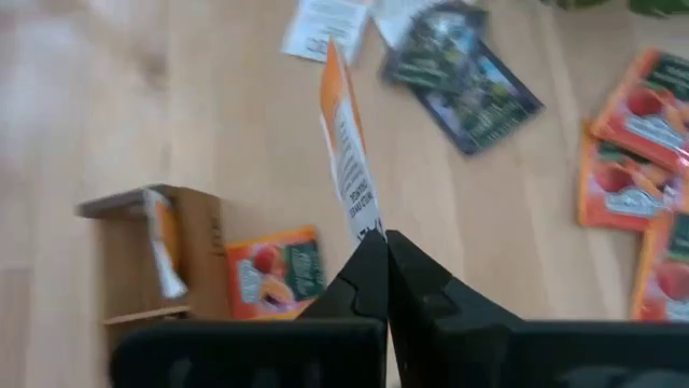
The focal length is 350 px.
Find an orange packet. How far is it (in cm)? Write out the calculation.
Location: (276, 281)
Opposite edges: (229, 285), (321, 268)
Apparent size = sqrt((321 - 229)^2 + (285 - 268)^2) = 94 px
Real size: about 7.4 cm
Distance from the camera = focal length * real size / apparent size = 350 * 7.4 / 94 = 27.6 cm
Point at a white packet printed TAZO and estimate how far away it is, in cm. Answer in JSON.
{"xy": [355, 186], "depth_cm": 11.4}
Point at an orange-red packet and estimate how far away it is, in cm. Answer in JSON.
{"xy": [642, 122], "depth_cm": 22.9}
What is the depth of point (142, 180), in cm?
30.9
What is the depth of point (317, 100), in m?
0.29
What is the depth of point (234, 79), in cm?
30.8
